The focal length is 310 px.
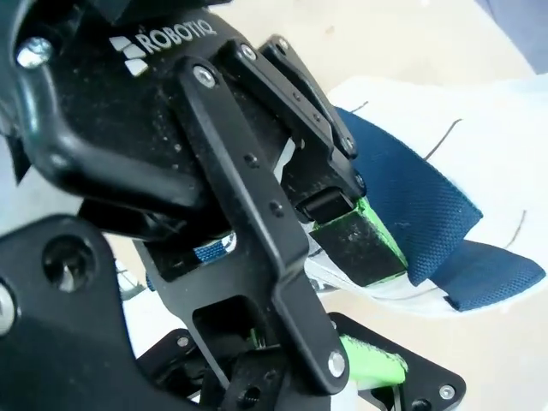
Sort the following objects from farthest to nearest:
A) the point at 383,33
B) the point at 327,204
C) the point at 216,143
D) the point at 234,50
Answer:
1. the point at 383,33
2. the point at 327,204
3. the point at 234,50
4. the point at 216,143

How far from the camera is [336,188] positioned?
0.119m

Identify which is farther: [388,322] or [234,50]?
[388,322]

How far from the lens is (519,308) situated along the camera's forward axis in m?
0.361

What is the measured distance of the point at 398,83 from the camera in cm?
33.0

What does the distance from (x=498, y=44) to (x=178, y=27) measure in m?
0.445

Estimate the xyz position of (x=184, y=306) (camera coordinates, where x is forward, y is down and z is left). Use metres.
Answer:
(0.075, 0.024, 0.023)

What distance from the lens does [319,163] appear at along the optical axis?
111 millimetres

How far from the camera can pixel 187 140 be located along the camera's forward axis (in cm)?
6.2

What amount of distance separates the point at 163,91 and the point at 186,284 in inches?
1.83

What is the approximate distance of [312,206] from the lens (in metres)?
0.125

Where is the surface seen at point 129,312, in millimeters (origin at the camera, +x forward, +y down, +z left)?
(425, 155, 224)

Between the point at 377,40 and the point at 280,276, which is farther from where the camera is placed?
the point at 377,40

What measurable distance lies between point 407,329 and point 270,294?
0.399 metres

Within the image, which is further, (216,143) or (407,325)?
(407,325)

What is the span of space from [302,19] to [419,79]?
0.162 meters

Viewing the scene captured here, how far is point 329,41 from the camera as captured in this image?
33.0 centimetres

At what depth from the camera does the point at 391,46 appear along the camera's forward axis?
1.059 feet

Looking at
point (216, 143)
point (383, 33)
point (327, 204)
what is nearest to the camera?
point (216, 143)

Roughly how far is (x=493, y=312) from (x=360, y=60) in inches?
16.02

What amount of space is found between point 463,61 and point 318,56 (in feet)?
0.633

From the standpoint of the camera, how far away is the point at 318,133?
10.4cm

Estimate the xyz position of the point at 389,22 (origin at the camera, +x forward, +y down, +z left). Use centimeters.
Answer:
(31.6, -23.6, -14.3)
